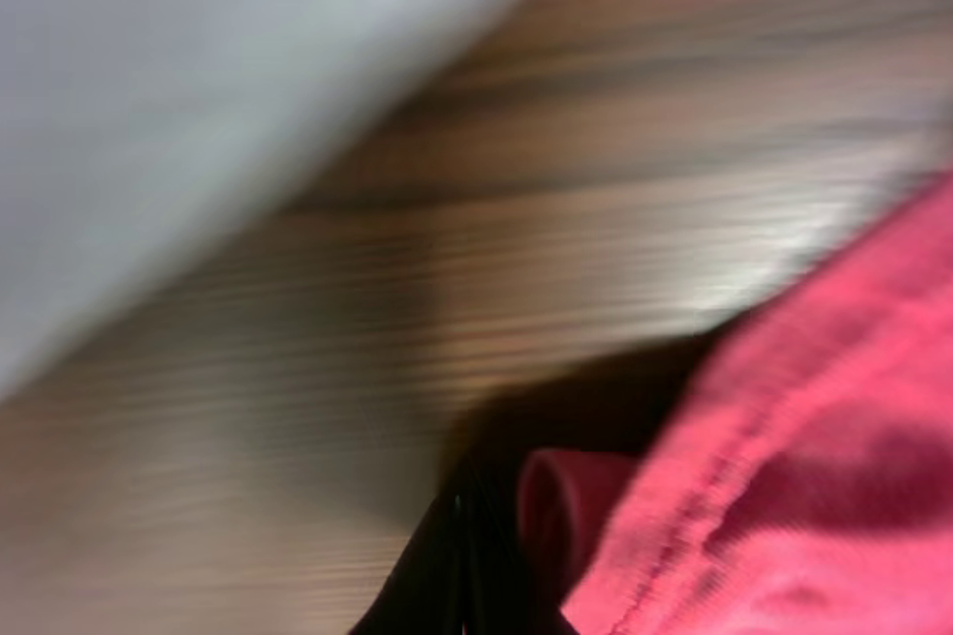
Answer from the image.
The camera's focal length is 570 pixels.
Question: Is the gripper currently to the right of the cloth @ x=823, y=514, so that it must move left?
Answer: No

